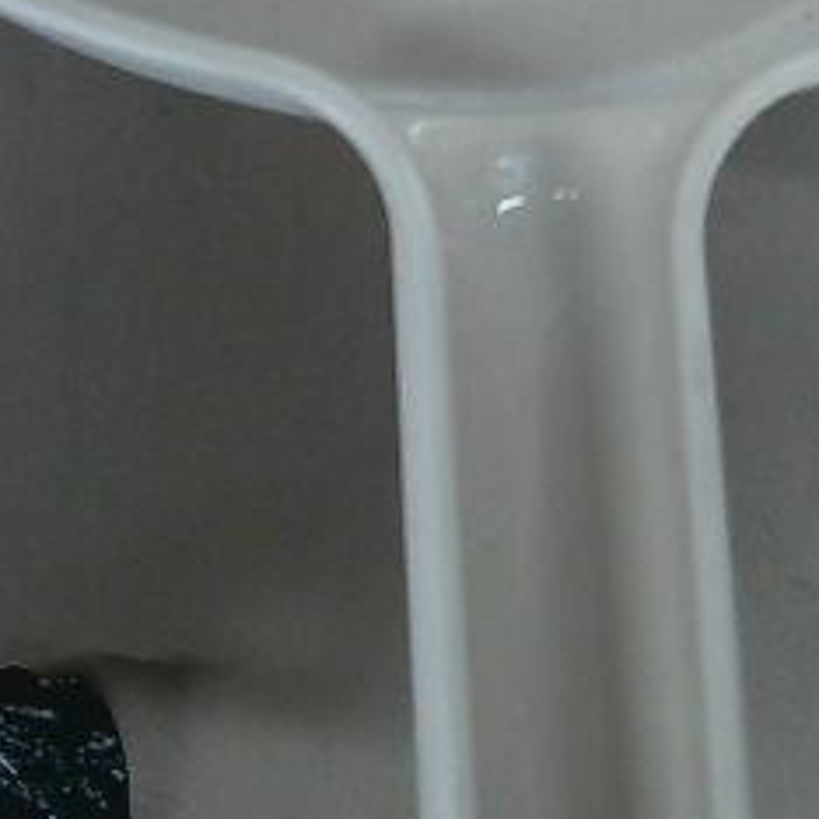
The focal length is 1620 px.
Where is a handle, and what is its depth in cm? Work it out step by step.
Position in the image: (582, 796)
Opposite edges: (418, 686), (733, 667)
Size in the image = sqrt((733 - 418)**2 + (686 - 667)**2) = 316 px
Physical size ~ 2.8 cm
Depth = focal length * physical size / size in the image = 1620 * 2.8 / 316 = 14.4 cm
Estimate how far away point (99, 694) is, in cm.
28.9
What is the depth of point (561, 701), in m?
0.147
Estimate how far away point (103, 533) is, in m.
0.288
